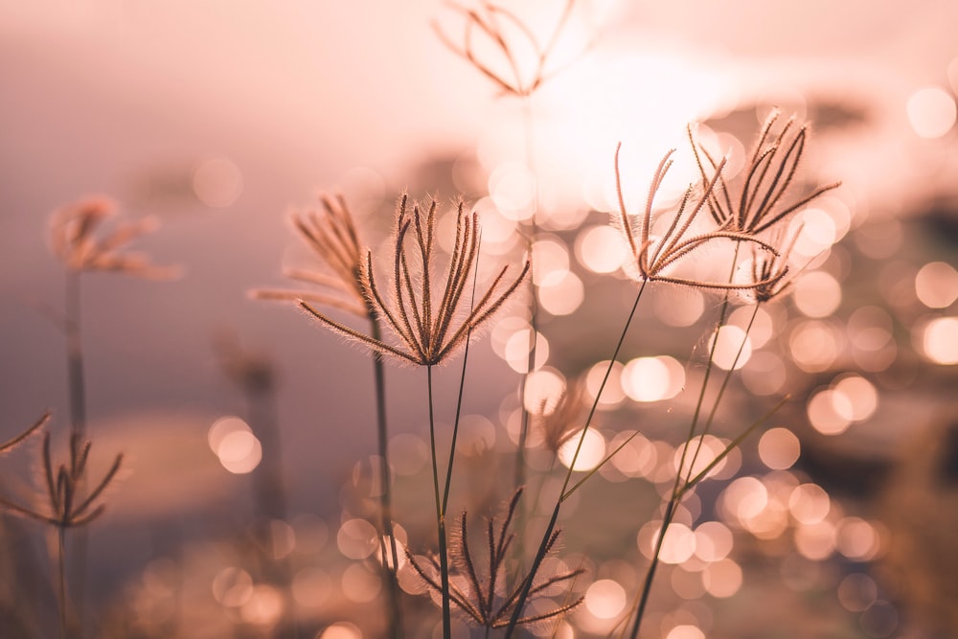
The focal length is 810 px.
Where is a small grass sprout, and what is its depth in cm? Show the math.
Location: (493, 584)
Endpoints: (407, 556), (581, 598)
Apparent size = √((581 - 407)² + (598 - 556)²) = 179 px
True size ≈ 8.0 cm
Distance from the camera = focal length × true size / apparent size = 810 × 8.0 / 179 = 36.2 cm
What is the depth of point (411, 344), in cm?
34.0
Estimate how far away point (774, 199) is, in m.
0.361
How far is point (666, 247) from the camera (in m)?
0.340
